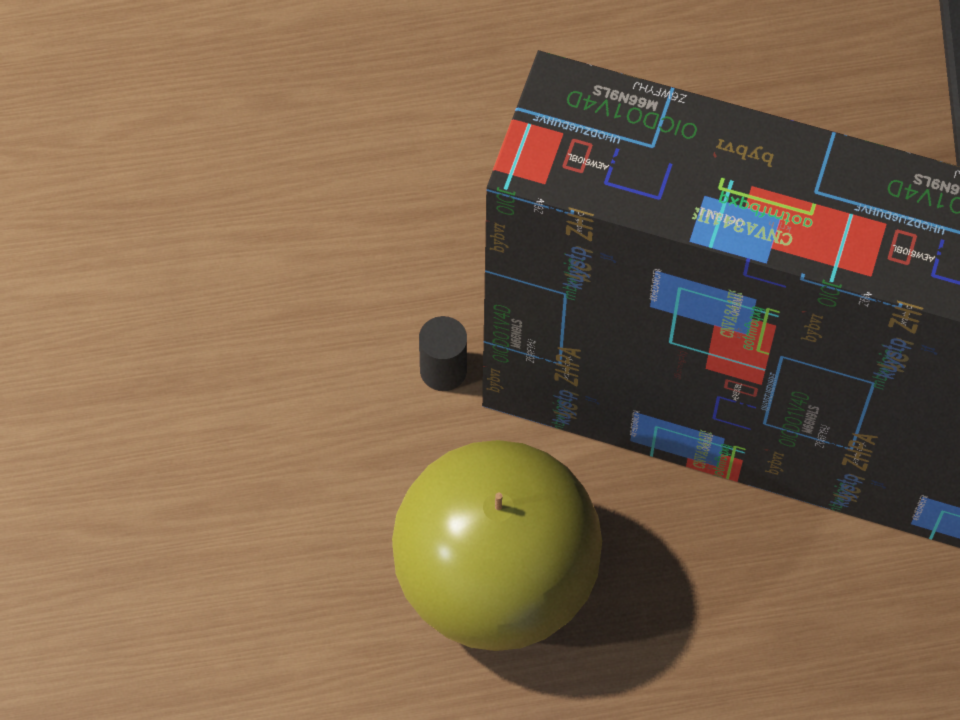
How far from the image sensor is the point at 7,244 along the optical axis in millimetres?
1018

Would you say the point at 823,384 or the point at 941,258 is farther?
the point at 823,384

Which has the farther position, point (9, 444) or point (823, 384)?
point (9, 444)

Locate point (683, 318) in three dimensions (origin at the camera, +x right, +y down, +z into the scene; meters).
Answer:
(0.071, -0.015, 0.869)

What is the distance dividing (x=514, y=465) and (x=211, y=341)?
0.530 ft

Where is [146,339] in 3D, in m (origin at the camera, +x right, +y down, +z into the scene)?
(-0.134, -0.008, 0.999)

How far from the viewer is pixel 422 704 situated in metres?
0.931

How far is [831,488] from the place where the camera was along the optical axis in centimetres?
95.0

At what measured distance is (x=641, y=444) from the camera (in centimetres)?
97.0

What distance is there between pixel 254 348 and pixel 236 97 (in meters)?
0.119

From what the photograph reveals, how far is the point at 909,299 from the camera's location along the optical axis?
81.4 cm

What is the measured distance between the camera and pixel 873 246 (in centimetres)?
82.3

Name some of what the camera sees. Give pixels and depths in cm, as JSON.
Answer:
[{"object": "cap", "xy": [443, 353], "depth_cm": 96.5}]

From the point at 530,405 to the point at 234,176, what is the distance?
0.166 meters

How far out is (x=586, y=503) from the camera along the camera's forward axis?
0.909m

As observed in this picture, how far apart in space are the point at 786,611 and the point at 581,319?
14.7cm

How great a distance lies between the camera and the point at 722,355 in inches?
34.81
